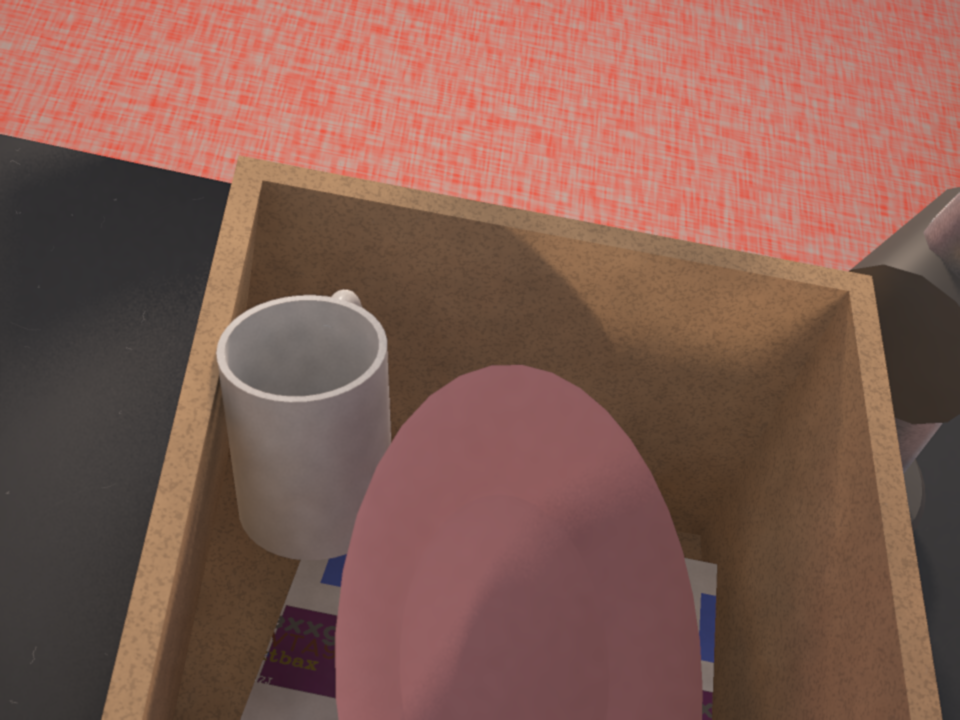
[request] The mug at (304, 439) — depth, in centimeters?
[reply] 56.0 cm
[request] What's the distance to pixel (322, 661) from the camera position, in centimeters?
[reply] 67.2 cm
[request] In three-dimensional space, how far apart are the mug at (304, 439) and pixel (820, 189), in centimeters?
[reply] 158.0 cm
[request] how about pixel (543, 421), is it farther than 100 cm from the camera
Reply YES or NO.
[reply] NO
